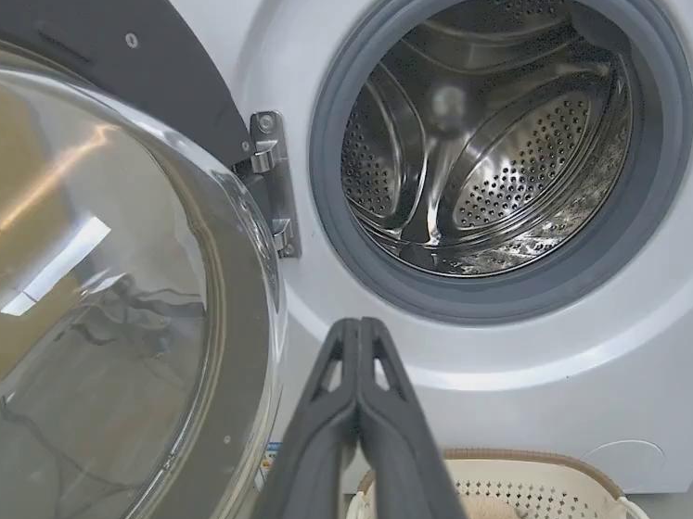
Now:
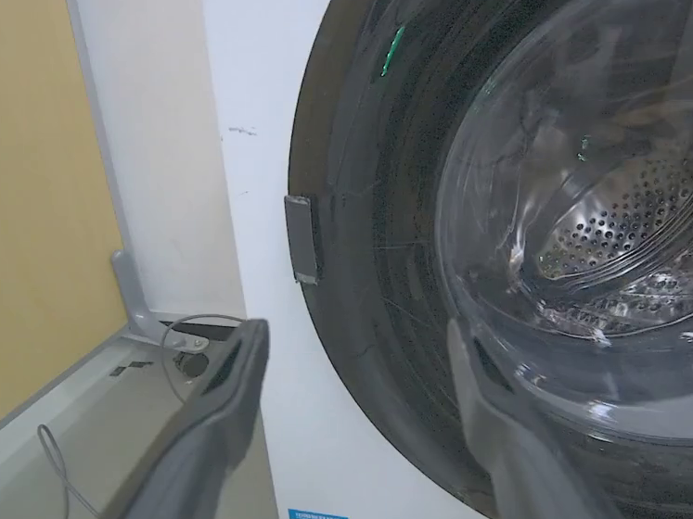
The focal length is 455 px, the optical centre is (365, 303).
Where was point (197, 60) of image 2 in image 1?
hidden
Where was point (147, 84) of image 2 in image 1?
hidden
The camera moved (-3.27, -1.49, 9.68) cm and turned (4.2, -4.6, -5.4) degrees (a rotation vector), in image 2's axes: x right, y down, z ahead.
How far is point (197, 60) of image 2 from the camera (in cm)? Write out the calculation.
Same point in image 1: hidden, so can't triangulate
Depth by eye ≈ 78.9 cm
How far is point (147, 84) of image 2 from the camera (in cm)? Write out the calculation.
Same point in image 1: hidden, so can't triangulate
Depth by eye ≈ 82.8 cm
